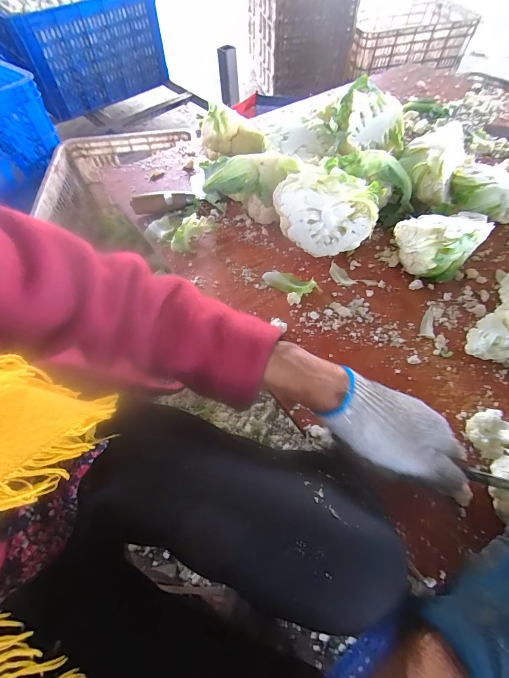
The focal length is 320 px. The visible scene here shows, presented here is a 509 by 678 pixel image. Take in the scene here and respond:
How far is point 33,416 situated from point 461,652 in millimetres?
276

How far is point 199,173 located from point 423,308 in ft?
1.47

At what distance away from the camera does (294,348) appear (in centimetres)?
27.3

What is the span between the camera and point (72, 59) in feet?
3.42

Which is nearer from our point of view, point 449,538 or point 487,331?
point 449,538

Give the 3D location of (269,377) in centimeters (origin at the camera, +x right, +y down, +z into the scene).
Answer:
(1.3, 3.3, 27.5)

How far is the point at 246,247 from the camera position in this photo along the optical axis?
18.58 inches

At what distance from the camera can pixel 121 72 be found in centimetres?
113.5

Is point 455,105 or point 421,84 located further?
point 421,84

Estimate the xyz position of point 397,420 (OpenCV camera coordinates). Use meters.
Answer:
(0.110, 0.063, 0.245)

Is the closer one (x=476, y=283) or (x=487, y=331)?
(x=487, y=331)

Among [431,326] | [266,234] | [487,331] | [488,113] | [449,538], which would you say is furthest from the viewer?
[488,113]

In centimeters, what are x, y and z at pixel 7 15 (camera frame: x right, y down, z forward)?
(-72.6, -95.2, 94.3)

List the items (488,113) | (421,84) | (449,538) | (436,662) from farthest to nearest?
(421,84) > (488,113) > (449,538) > (436,662)

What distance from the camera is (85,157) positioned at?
820mm

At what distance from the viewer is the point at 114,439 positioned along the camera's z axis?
0.854ft

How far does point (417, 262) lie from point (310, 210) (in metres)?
0.15

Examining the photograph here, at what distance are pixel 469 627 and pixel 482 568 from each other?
3.8 centimetres

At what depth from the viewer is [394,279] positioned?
0.43 m

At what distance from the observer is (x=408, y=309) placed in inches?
15.89

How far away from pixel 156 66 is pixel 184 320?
53.34 inches

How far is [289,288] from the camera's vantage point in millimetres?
420

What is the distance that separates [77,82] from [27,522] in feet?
4.51
